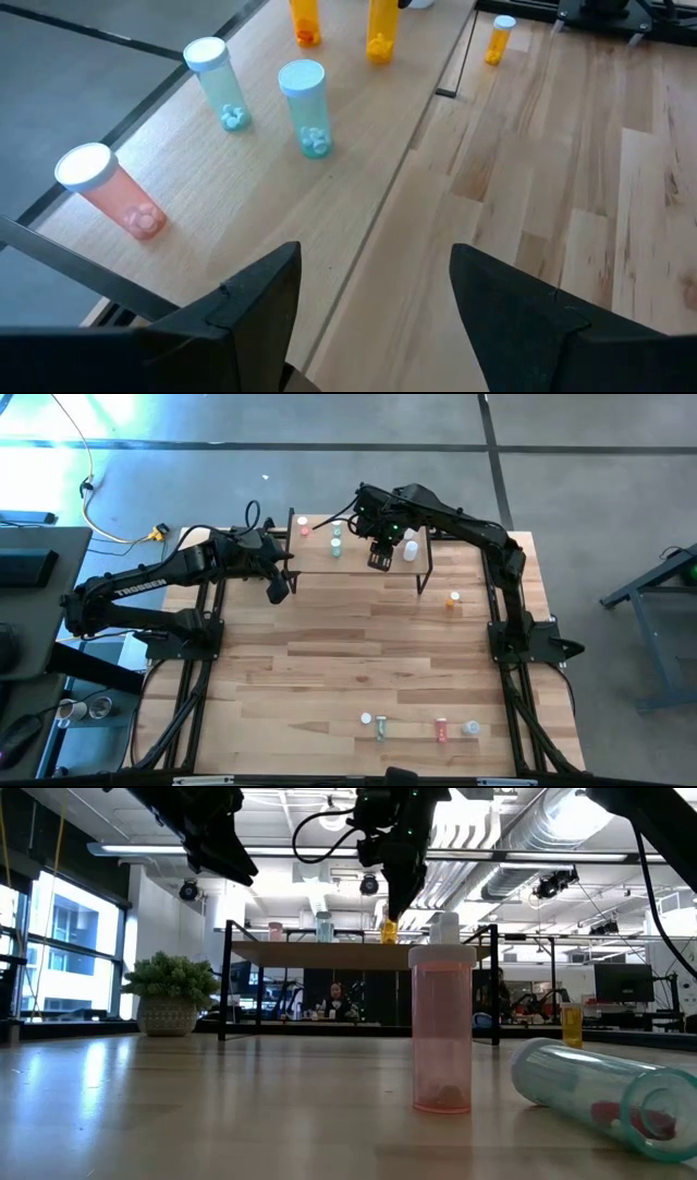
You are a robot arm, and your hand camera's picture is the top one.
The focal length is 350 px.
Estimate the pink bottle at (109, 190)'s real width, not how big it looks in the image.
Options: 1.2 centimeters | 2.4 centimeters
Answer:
2.4 centimeters
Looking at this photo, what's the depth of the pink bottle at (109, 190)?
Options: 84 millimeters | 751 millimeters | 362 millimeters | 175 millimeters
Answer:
175 millimeters
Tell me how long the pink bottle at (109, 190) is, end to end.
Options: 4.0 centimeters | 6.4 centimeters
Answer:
6.4 centimeters
